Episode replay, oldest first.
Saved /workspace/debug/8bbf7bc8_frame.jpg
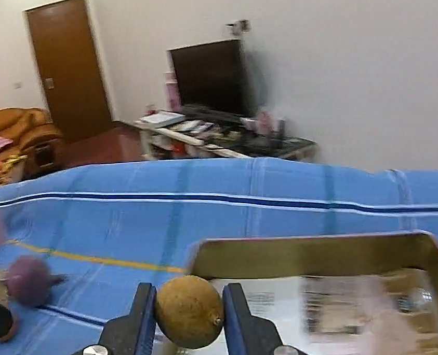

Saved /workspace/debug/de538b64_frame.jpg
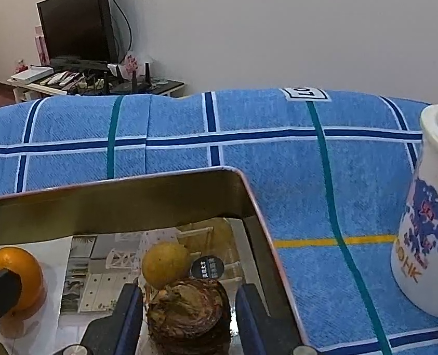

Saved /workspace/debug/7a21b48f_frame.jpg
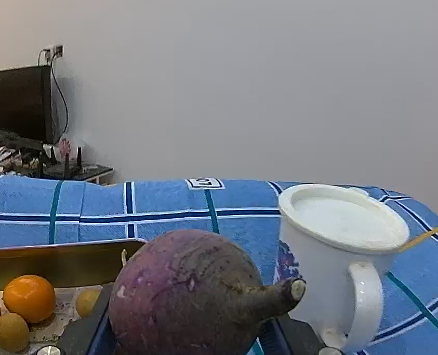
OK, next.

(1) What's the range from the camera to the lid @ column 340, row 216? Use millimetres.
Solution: 217 millimetres
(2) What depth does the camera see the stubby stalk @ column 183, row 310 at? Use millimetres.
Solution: 77 millimetres
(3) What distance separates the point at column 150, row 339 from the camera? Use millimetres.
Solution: 76 millimetres
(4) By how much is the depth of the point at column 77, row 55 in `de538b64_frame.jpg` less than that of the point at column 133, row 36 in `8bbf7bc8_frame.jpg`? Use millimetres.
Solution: 1328 millimetres
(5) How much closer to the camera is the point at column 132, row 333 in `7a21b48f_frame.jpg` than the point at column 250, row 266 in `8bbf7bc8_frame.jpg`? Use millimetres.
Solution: 179 millimetres
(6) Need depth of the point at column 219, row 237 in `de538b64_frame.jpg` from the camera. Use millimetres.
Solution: 195 millimetres
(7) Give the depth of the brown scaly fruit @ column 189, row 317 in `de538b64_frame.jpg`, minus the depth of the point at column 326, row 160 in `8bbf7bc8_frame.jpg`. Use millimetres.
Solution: -1413 millimetres
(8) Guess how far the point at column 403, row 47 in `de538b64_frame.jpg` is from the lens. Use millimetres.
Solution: 837 millimetres
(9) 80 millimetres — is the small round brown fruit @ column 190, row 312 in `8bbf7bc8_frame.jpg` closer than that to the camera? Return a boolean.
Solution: false
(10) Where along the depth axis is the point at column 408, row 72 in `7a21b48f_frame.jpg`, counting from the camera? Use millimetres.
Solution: 891 millimetres
